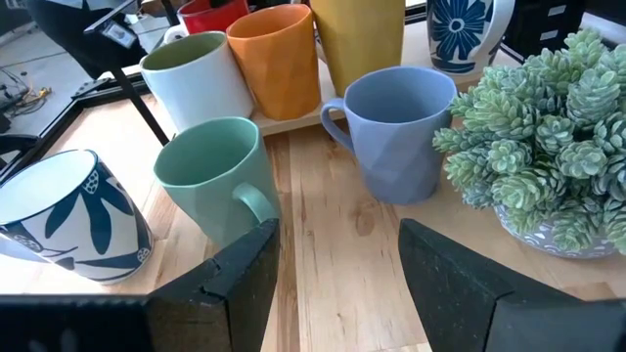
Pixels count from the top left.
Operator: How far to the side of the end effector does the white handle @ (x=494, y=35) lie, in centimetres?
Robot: 15.7 centimetres to the right, roughly.
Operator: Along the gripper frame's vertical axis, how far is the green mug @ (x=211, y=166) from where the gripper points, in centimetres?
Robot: Shift 3.5 centimetres down.
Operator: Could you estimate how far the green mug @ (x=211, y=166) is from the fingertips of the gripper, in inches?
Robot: Approximately 8.6 inches.
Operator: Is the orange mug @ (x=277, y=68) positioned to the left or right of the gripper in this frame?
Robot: From what I can see, left.
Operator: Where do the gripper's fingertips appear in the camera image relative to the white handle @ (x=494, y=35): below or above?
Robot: In the camera image, the gripper's fingertips are below the white handle @ (x=494, y=35).
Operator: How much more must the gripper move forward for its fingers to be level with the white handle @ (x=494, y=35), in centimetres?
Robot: Around 22.6 centimetres to go.
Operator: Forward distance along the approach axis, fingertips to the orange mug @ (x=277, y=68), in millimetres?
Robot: Approx. 232 millimetres.
